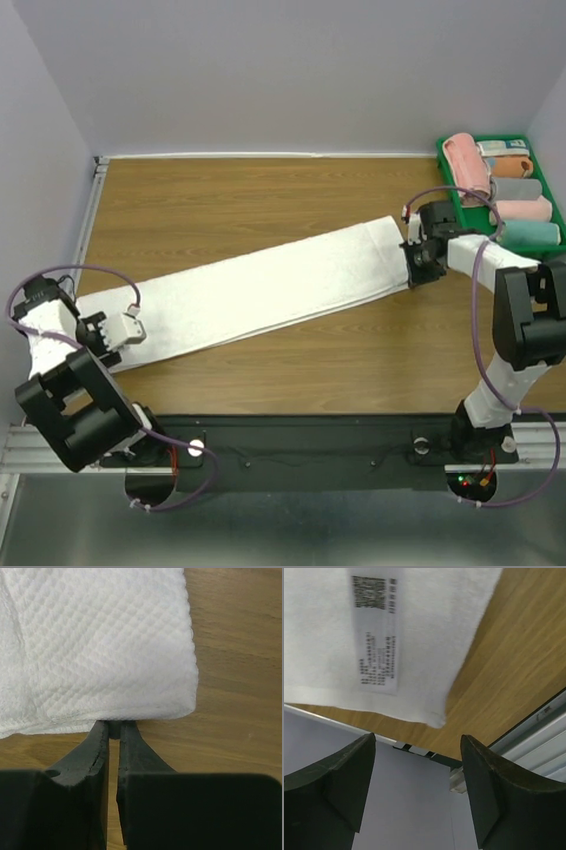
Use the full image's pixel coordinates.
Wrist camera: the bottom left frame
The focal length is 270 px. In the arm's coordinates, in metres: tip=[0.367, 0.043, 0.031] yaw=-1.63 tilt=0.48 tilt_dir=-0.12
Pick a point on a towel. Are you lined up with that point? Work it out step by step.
Towel: pixel (77, 622)
Going straight down, the gripper lands at: (117, 721)
Gap right in the image ≈ -0.014 m
Gap up in the image ≈ 0.056 m
Image right, in the arm's axes = (cos(yaw), sin(yaw)) = (cos(-1.63), sin(-1.63)) = (-0.059, -0.998)
Image up, in the arm's axes = (-sin(yaw), cos(yaw)) = (0.998, -0.059)
Move = gap right × image right + gap up × image up = -0.014 × (-0.059, -0.998) + 0.056 × (0.998, -0.059) = (0.057, 0.011) m
Goal = tip + move = (0.367, 0.043) + (0.057, 0.011) = (0.424, 0.054) m
Length of the move = √(0.057² + 0.011²) = 0.058 m
Lined up (within 0.02 m)? 0.058 ≥ 0.02, so no
